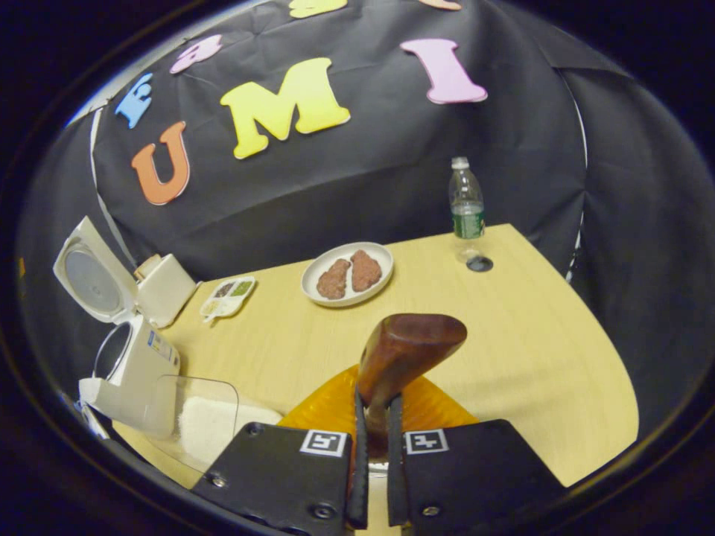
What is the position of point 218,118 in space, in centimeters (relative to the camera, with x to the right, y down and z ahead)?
(-44.9, -53.4, 51.0)

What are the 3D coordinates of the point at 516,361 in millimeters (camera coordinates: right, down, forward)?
(201, 135, 234)

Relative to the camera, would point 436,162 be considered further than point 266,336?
Yes

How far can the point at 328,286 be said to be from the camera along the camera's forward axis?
49.2cm

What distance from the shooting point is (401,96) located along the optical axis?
46.6 centimetres

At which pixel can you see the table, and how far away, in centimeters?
[535, 357], 22.4 centimeters

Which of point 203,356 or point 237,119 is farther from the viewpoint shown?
point 237,119

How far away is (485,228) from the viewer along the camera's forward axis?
524mm

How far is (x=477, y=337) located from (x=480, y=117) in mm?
628

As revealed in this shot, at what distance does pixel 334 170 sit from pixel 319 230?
0.666ft

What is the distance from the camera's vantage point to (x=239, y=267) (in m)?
0.773

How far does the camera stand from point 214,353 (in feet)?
1.366

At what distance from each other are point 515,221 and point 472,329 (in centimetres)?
52.3

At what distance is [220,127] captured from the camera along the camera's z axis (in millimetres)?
529

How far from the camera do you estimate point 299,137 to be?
55.8 cm

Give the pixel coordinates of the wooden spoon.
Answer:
[402, 357]

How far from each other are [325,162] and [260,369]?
0.575 meters

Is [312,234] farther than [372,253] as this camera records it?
Yes

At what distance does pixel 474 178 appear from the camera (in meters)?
0.353
